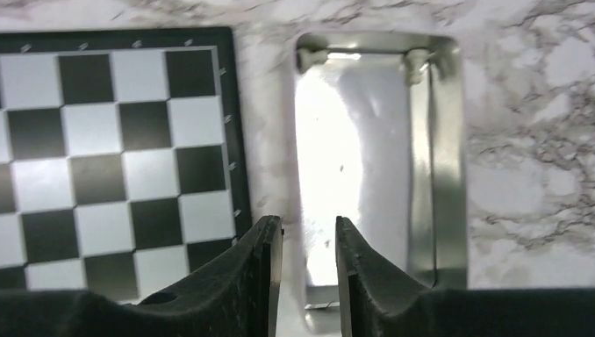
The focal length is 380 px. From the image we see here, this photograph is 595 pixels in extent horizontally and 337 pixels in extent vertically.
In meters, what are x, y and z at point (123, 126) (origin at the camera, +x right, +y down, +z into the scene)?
(-0.111, -0.027, 0.250)

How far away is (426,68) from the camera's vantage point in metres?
0.287

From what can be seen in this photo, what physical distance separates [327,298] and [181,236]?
11.6 centimetres

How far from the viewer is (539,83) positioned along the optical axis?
1.012 feet

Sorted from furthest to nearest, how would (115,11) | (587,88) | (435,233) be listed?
(587,88)
(435,233)
(115,11)

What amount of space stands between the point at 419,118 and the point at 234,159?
5.64 inches

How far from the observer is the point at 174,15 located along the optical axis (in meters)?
0.270

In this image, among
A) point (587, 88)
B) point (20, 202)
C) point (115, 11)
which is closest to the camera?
point (20, 202)

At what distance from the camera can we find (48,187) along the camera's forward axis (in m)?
0.244

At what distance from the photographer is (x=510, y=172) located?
306 millimetres

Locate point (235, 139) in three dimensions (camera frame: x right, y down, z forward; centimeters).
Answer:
(-4.1, -1.9, 26.1)

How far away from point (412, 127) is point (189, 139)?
0.536 ft

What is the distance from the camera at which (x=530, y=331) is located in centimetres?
3.0

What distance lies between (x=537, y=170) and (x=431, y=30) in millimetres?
149

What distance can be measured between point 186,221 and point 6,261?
108mm

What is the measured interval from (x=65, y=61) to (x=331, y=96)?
0.174 meters

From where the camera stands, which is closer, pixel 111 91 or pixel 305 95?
pixel 111 91

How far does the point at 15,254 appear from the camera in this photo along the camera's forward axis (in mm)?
242

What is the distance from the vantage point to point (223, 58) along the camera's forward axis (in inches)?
10.19

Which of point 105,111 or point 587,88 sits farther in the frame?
point 587,88

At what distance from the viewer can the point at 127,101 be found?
0.250m

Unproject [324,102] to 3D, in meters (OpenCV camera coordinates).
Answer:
(0.020, -0.049, 0.282)

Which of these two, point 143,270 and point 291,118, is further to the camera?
point 291,118
